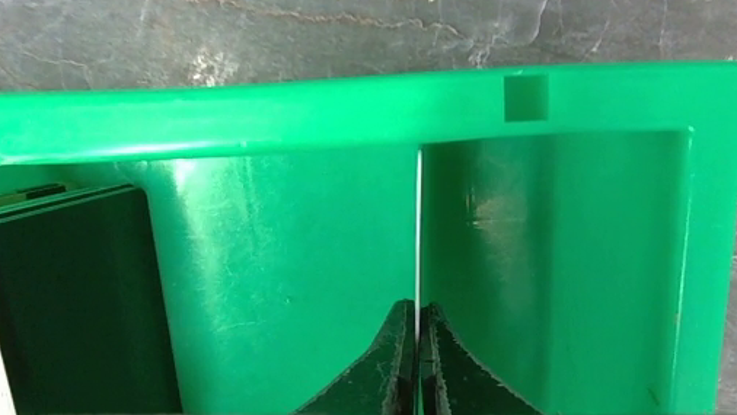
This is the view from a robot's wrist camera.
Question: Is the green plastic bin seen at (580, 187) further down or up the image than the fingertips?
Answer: up

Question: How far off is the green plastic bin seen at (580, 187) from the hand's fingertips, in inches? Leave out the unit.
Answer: 2.3

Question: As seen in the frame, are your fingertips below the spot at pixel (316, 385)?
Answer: no

